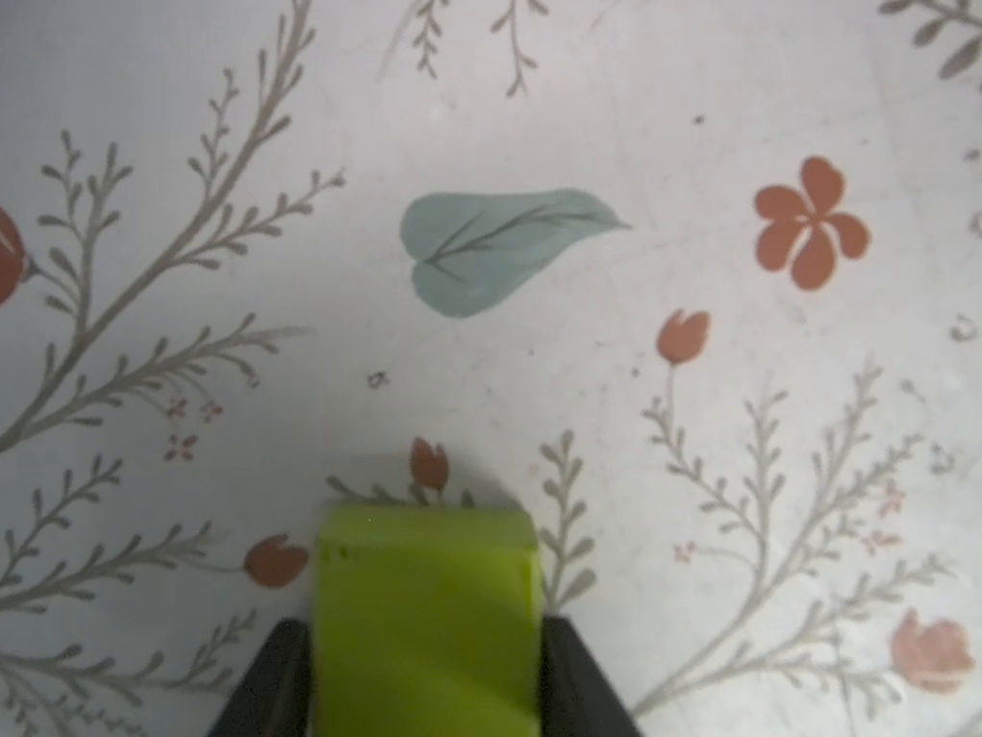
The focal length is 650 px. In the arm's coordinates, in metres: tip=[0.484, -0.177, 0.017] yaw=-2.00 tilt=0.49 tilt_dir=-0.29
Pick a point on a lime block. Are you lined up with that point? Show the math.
Lime block: at (426, 708)
Where the gripper would land: (414, 651)
Gap right in the picture ≈ 0.003 m
Gap up in the picture ≈ -0.001 m
Picture right, in the arm's axes = (cos(yaw), sin(yaw)) = (cos(-2.00), sin(-2.00)) = (-0.416, -0.909)
Picture up, in the arm's axes = (-sin(yaw), cos(yaw)) = (0.909, -0.416)
Move = gap right × picture right + gap up × picture up = 0.003 × (-0.416, -0.909) + (-0.001) × (0.909, -0.416) = (-0.002, -0.002) m
Goal = tip + move = (0.484, -0.177) + (-0.002, -0.002) = (0.482, -0.179) m
Distance to move = √((-0.002)² + (-0.002)²) = 0.003 m
Lined up (within 0.02 m)? 0.003 < 0.02, so yes
